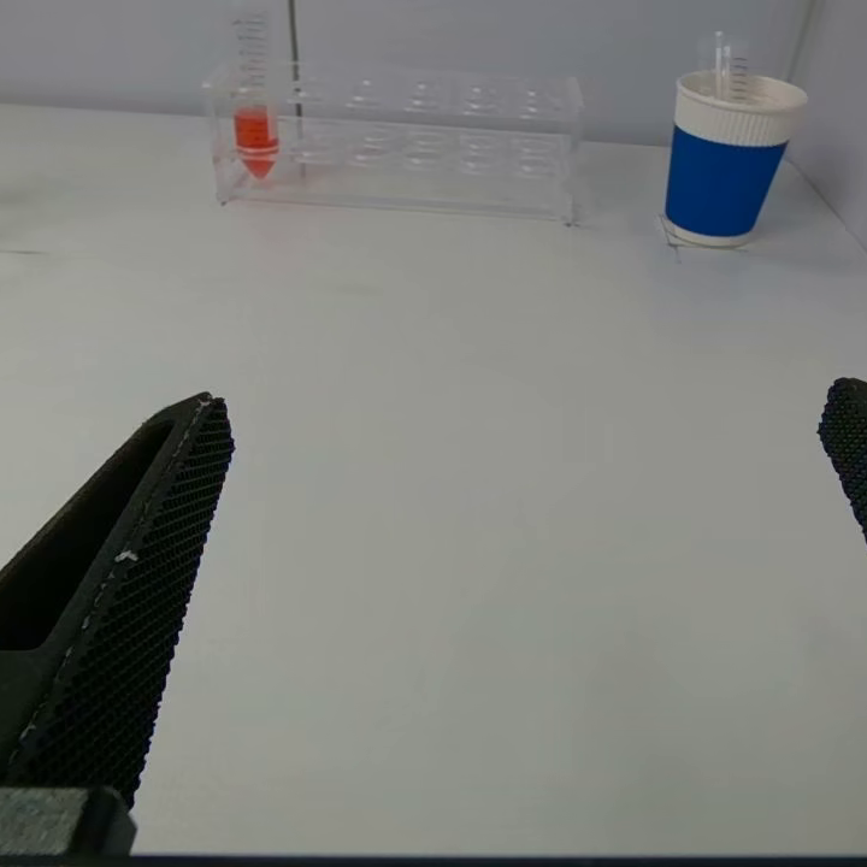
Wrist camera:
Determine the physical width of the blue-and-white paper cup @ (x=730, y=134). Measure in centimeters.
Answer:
6.3 centimeters
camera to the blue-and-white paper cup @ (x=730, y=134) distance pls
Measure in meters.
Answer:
0.453 meters
